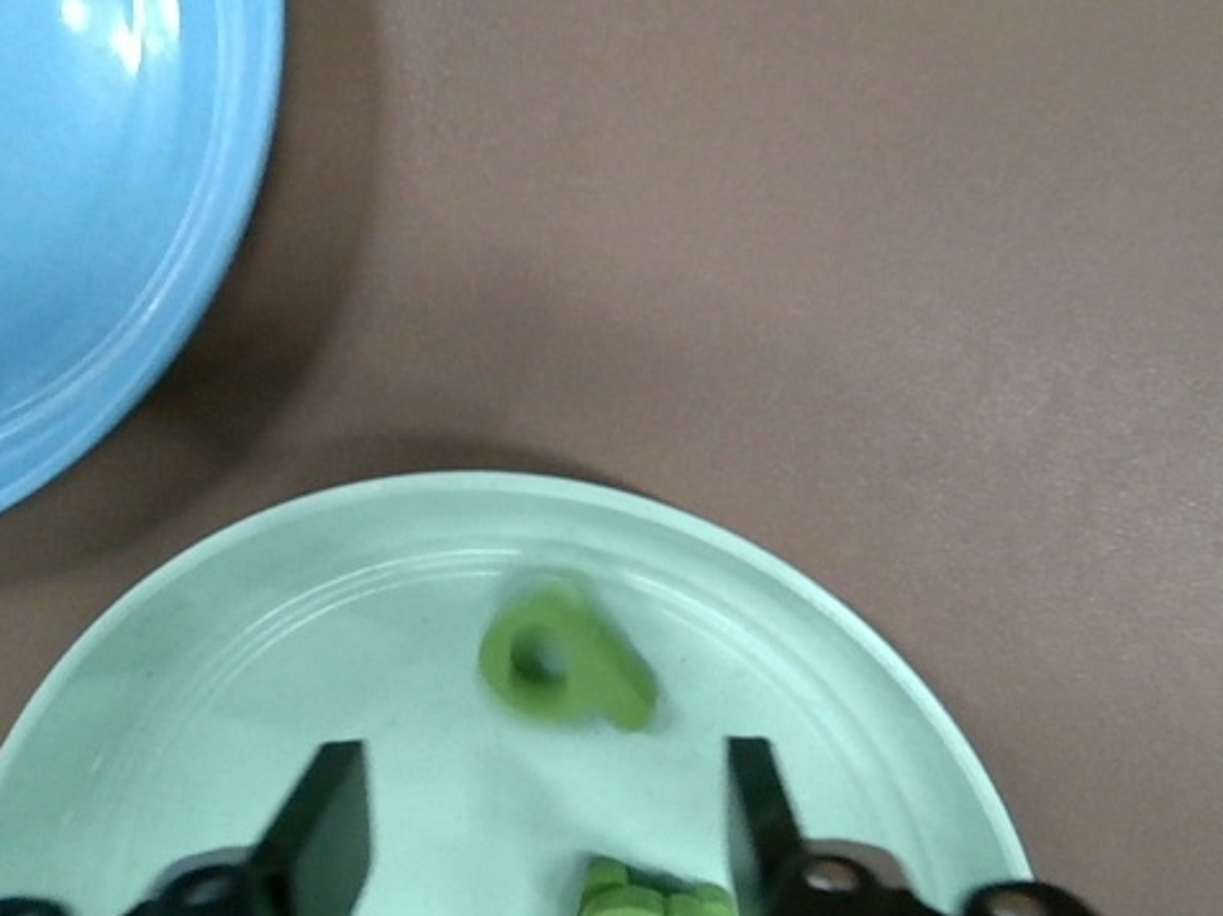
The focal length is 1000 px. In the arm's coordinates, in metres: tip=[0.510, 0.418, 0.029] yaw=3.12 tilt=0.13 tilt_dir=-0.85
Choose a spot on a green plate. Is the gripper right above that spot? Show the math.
Green plate: pixel (329, 619)
Going straight down, the gripper lands at: (565, 727)
Error right in the image ≈ -0.043 m
Error up in the image ≈ 0.022 m
Image right, in the arm's axes = (cos(yaw), sin(yaw)) = (cos(3.12), sin(3.12)) = (-1.000, 0.022)
Image up, in the arm's axes = (-sin(yaw), cos(yaw)) = (-0.022, -1.000)
Move = error right × image right + error up × image up = -0.043 × (-1.000, 0.022) + 0.022 × (-0.022, -1.000) = (0.043, -0.023) m
Target = tip + move = (0.510, 0.418) + (0.043, -0.023) = (0.553, 0.395) m
Distance to move = √(0.043² + (-0.023)²) = 0.049 m
Lined up (within 0.02 m)? 0.049 ≥ 0.02, so no
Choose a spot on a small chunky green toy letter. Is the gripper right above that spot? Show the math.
Small chunky green toy letter: pixel (549, 658)
Going straight down, the gripper lands at: (565, 727)
Error right in the image ≈ -0.002 m
Error up in the image ≈ 0.014 m
Image right, in the arm's axes = (cos(yaw), sin(yaw)) = (cos(3.12), sin(3.12)) = (-1.000, 0.022)
Image up, in the arm's axes = (-sin(yaw), cos(yaw)) = (-0.022, -1.000)
Move = error right × image right + error up × image up = -0.002 × (-1.000, 0.022) + 0.014 × (-0.022, -1.000) = (0.002, -0.014) m
Target = tip + move = (0.510, 0.418) + (0.002, -0.014) = (0.512, 0.404) m
Distance to move = √(0.002² + (-0.014)²) = 0.014 m
Lined up (within 0.02 m)? 0.014 < 0.02, so yes
